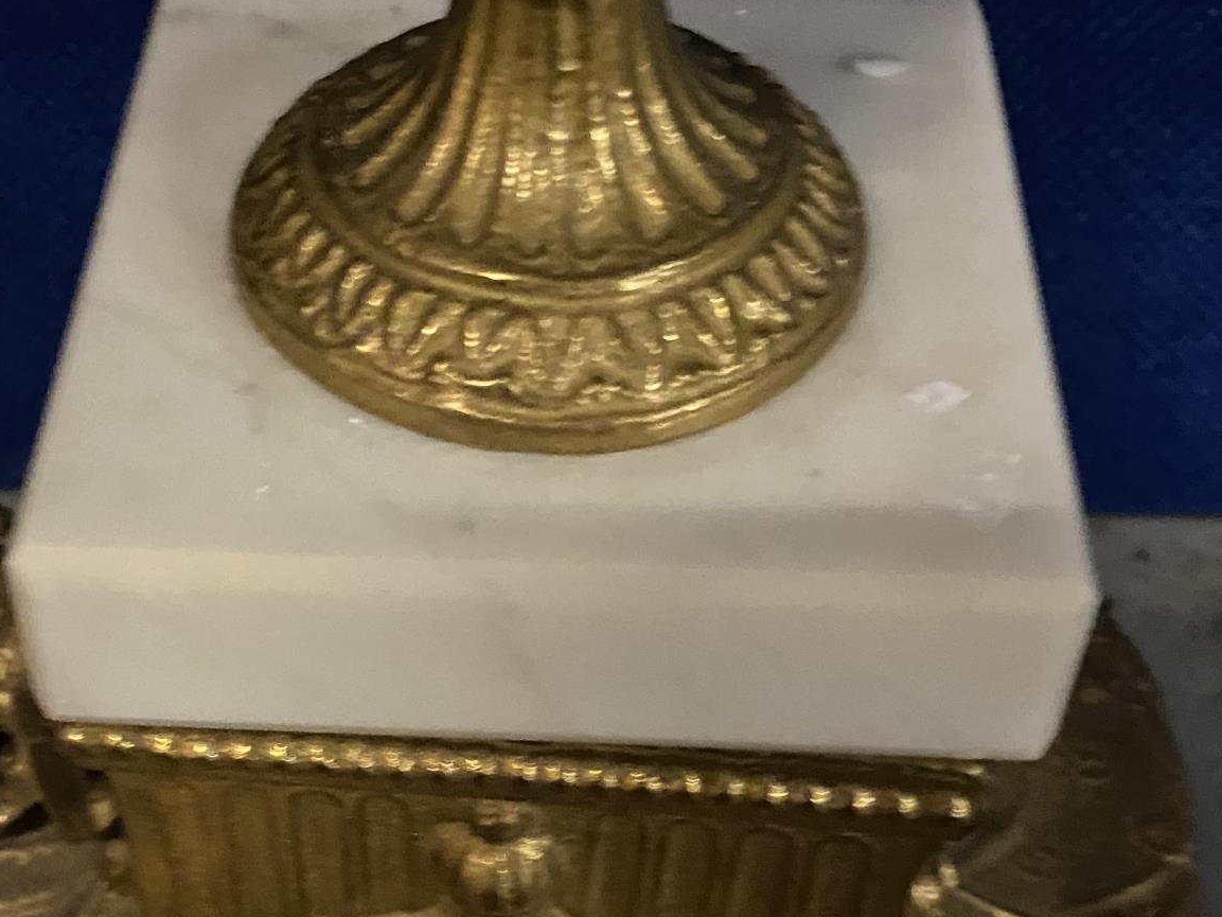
Relative to the camera, the ribbed gilt base flare sits at a depth of 0.26 metres.
Measured in 3D, the distance from the white marble block seen at (567, 561) to the ribbed gilt base flare seen at (556, 156) is 0.04 metres.
For point (830, 568) versus point (893, 180), the deeper object is point (893, 180).
Between point (830, 568) and point (893, 180), the distance is 0.06 metres.
Along the camera's viewing axis, the white marble block is 0.25 metres out.
Point (856, 601) appears at a camera distance of 0.25 metres.
The 3D distance between point (856, 601) and point (509, 329) comes to 0.04 metres.
Measured from the camera, point (509, 329) is 0.26 metres away.
